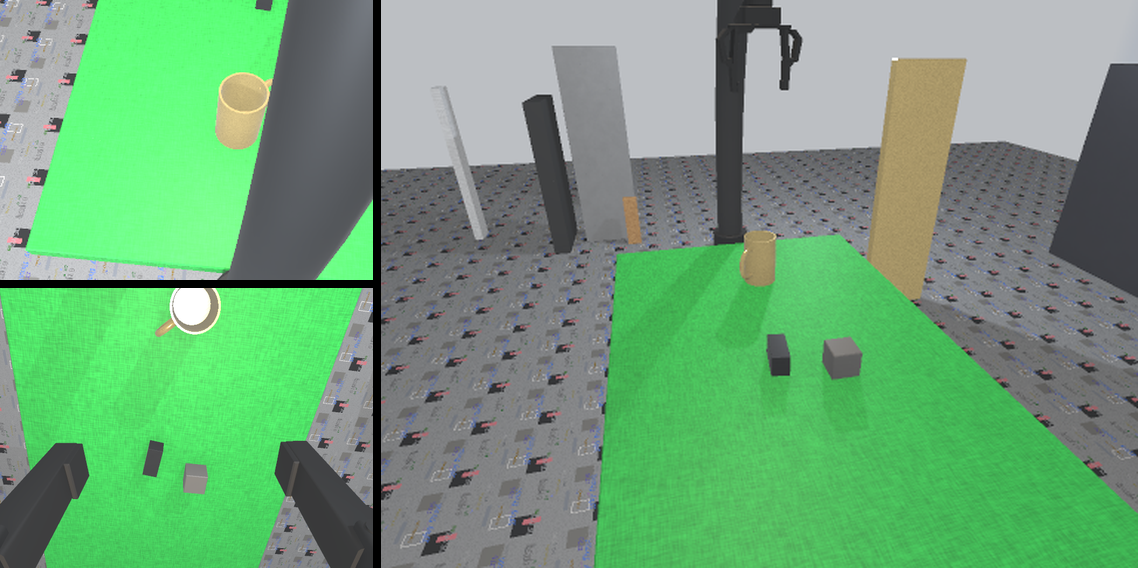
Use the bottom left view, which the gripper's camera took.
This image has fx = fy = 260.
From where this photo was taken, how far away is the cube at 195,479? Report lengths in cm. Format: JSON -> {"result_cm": 54.1}
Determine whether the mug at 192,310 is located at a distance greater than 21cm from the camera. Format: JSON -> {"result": true}
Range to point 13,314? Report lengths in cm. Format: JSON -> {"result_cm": 43.6}
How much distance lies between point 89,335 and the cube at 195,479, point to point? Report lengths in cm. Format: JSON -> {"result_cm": 33.4}
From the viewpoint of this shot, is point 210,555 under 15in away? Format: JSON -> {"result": false}
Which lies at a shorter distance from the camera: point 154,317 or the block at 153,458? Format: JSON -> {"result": "point 154,317"}
